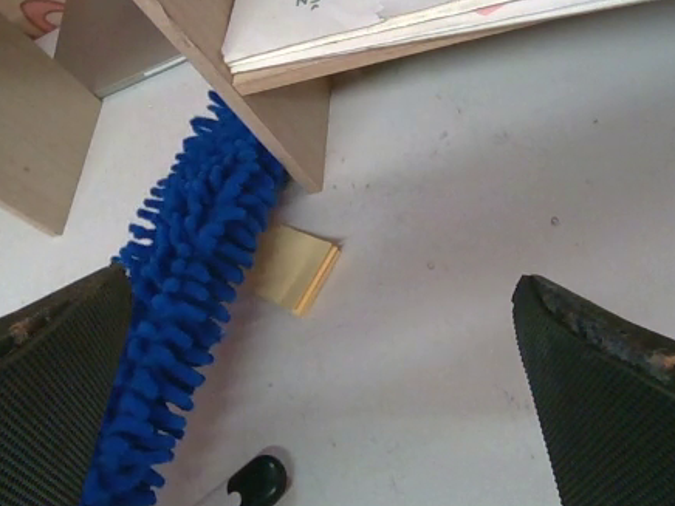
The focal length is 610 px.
- Need the camera-distance difference: the spot at (31, 240) minus the spot at (186, 294). Tell me briefly.
- That's about 21 cm.
